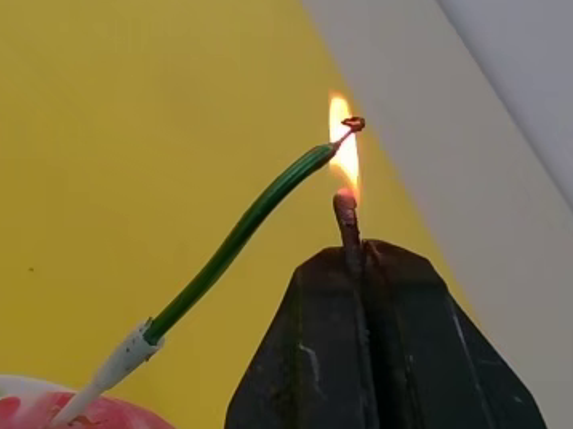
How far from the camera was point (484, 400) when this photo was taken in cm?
6.4

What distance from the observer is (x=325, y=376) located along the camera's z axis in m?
0.066

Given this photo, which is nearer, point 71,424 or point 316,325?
point 316,325

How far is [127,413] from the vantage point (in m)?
0.131

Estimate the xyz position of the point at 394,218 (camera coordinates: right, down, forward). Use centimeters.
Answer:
(6.3, 0.2, 36.6)

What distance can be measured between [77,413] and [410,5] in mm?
585

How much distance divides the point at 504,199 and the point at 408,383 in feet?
1.563

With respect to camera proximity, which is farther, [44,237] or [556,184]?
[556,184]

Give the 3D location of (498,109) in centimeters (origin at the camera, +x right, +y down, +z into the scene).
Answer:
(21.5, -10.6, 62.5)

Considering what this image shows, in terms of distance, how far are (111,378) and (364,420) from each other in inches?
2.80

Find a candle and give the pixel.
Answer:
(240, 240)

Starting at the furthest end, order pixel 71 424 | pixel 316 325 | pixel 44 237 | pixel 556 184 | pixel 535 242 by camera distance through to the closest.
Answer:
pixel 556 184 > pixel 535 242 > pixel 44 237 > pixel 71 424 > pixel 316 325

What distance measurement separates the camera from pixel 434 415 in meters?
0.062

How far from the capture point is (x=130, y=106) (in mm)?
285

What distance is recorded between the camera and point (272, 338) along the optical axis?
0.242 feet

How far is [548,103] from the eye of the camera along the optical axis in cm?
62.4

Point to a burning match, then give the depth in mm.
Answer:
[346, 220], 105 mm

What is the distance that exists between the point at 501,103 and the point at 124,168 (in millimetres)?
491

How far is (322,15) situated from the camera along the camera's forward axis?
1.588 ft
